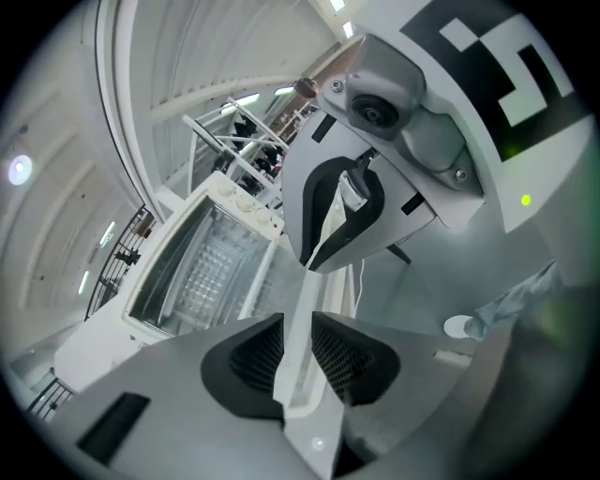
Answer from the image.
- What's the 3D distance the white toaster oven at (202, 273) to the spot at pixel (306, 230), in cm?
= 47.8
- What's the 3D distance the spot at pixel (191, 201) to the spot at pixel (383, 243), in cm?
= 37.0
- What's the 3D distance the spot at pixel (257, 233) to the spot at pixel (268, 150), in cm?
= 156.5
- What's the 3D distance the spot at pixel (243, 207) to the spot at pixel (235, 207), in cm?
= 1.9
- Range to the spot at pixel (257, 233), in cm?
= 38.3
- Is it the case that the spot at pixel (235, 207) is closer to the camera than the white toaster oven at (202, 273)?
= yep
